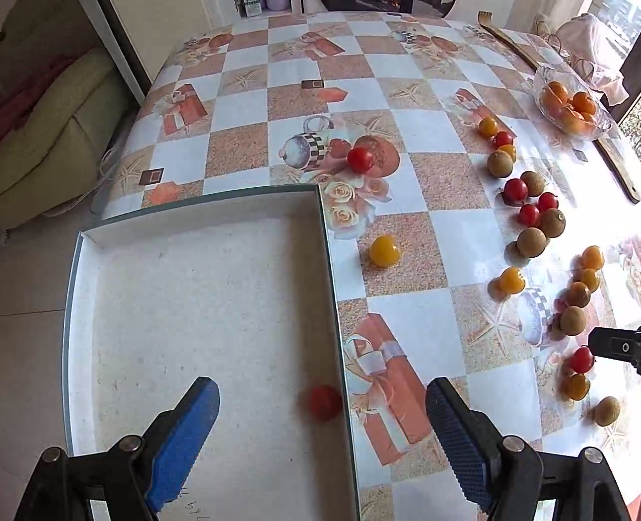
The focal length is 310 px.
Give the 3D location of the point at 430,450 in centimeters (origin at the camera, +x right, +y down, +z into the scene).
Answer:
(7.5, 12.6, 16.9)

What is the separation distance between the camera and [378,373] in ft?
0.632

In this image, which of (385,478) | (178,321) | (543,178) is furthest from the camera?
(543,178)

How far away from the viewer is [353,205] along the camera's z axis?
245 mm

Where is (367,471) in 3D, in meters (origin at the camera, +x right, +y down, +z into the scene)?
(0.031, 0.138, 0.166)

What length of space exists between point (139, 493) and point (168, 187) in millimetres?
272

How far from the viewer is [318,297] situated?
21.3 centimetres

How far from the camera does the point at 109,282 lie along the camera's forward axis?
8.72 inches

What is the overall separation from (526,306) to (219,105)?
1.221 feet

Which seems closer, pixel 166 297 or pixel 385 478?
pixel 385 478

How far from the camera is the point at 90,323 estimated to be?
20.4 cm

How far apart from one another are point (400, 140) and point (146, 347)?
0.934 ft

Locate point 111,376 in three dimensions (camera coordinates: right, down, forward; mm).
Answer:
(-167, 86, 188)

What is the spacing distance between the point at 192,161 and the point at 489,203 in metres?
0.283

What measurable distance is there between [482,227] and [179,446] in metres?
0.256

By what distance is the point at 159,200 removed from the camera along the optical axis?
258 millimetres

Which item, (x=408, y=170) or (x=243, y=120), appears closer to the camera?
(x=408, y=170)

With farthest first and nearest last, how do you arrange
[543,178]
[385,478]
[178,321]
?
1. [543,178]
2. [178,321]
3. [385,478]

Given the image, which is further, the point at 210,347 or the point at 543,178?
the point at 543,178

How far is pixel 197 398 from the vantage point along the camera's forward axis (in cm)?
8.8

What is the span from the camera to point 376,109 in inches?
11.54

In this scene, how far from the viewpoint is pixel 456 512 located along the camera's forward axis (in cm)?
14.6

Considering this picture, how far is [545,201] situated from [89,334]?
1.388ft
